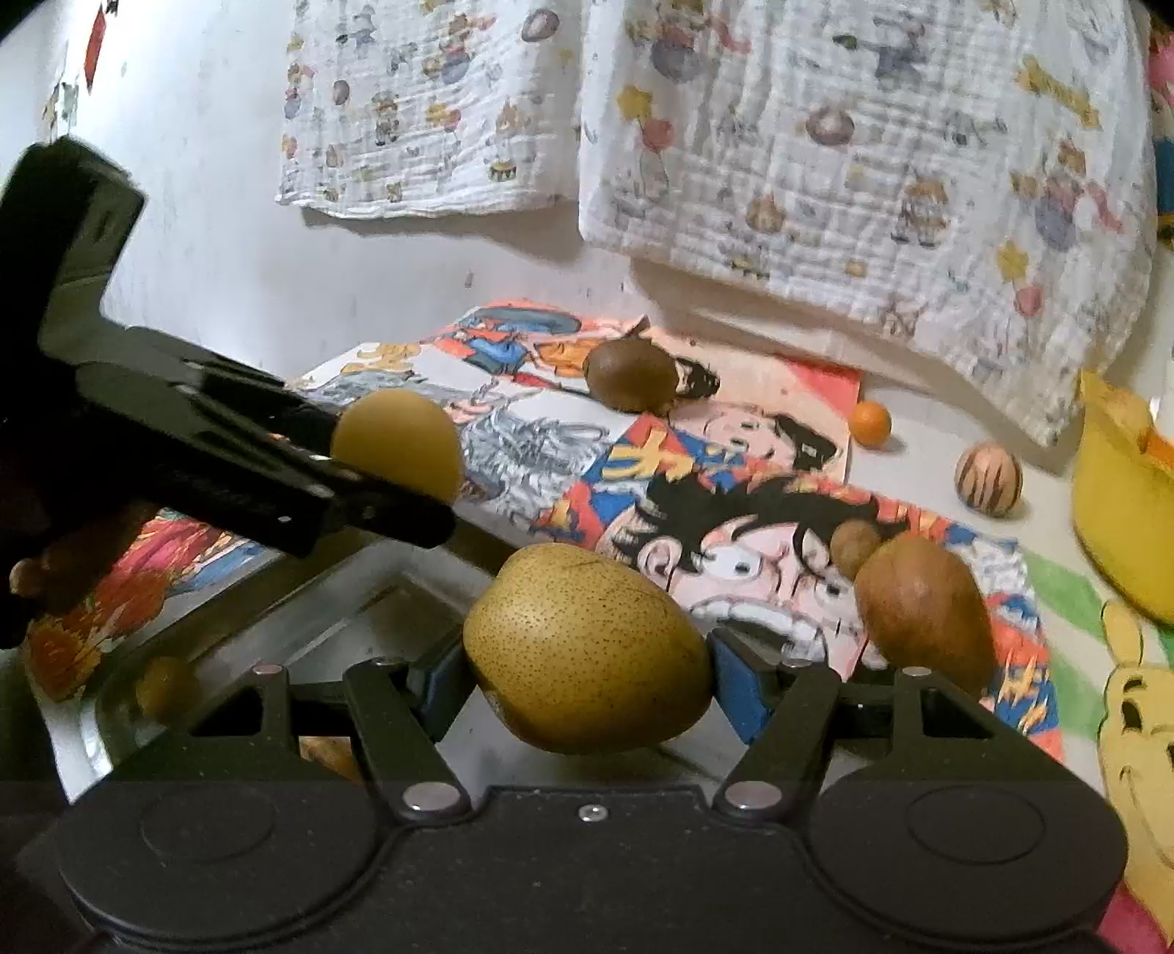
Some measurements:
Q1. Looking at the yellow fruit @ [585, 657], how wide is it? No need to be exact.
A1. 6 cm

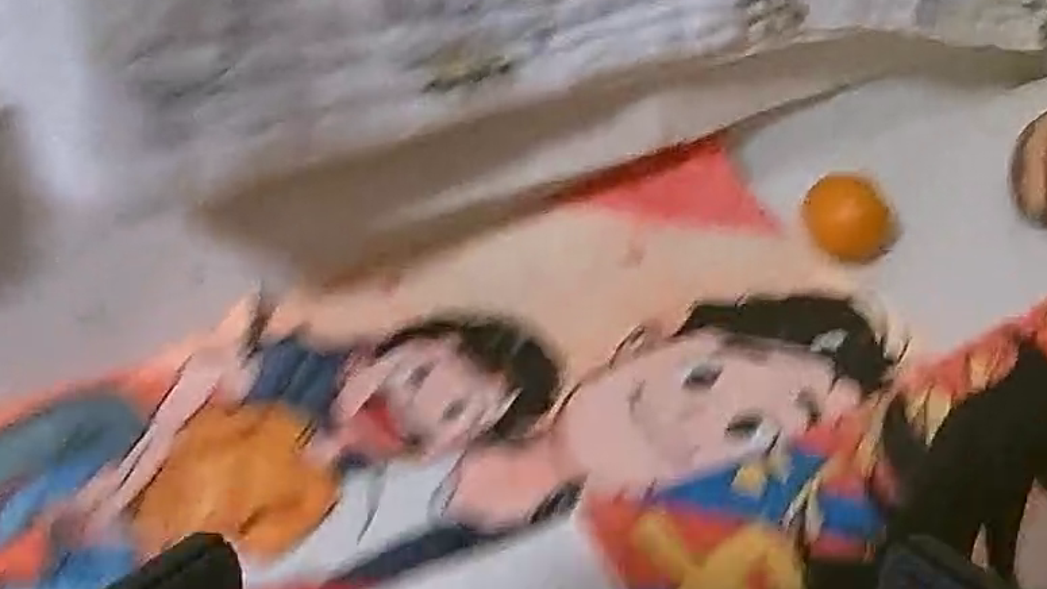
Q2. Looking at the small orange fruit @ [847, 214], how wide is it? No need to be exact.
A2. 4 cm

